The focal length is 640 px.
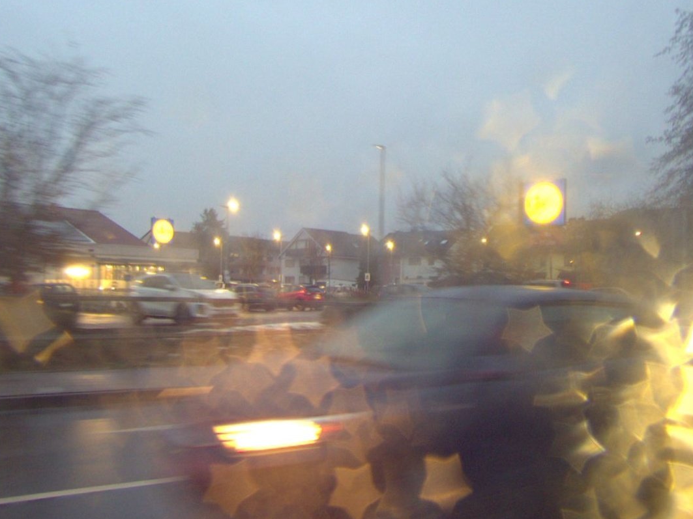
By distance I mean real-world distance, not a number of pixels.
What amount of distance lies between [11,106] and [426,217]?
16030 mm

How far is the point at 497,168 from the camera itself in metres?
24.8

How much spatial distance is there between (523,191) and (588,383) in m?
26.5

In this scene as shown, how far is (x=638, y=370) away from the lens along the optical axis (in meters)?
4.33

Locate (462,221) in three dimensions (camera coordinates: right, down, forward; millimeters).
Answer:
(4251, -1353, 23859)

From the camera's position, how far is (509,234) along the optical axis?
76.9ft

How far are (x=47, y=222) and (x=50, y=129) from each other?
2454 mm

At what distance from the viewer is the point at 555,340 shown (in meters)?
4.22

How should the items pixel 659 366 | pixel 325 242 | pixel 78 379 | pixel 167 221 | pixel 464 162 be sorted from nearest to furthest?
pixel 659 366
pixel 78 379
pixel 464 162
pixel 167 221
pixel 325 242

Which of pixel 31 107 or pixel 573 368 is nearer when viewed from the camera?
pixel 573 368

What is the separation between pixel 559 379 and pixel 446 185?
21646 millimetres

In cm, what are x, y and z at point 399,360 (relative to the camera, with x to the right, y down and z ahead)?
(29, 53, 347)

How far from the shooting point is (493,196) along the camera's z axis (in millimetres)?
24151

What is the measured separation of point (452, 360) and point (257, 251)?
38.6 meters

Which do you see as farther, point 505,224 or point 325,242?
point 325,242

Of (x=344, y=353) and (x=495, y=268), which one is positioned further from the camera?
(x=495, y=268)

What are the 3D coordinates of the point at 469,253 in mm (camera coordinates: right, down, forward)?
(4860, -224, 25644)

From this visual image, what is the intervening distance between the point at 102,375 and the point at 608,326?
7107 millimetres

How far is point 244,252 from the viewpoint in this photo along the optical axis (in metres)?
42.0

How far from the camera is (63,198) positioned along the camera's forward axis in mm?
16522

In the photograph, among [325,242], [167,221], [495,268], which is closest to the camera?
[495,268]

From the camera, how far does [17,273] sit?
50.2 feet

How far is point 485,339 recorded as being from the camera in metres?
4.40
